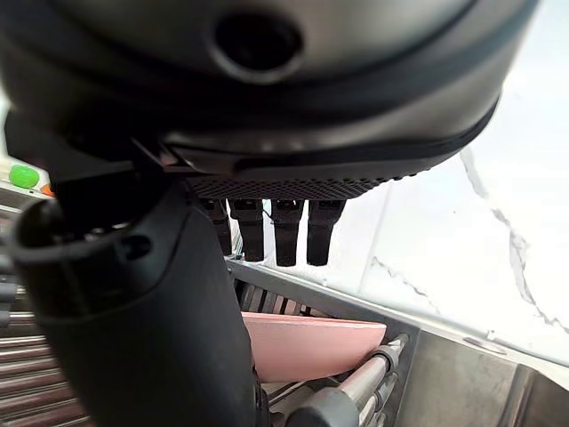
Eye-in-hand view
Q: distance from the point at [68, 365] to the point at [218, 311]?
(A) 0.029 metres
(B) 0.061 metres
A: A
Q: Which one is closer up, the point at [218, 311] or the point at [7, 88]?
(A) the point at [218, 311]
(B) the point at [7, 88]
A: B
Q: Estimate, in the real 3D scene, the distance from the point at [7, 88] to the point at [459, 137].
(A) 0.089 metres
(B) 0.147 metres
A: A
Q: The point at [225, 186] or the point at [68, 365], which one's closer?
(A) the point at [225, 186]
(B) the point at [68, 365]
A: B
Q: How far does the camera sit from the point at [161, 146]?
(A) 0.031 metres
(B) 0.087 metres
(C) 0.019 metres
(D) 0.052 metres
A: D
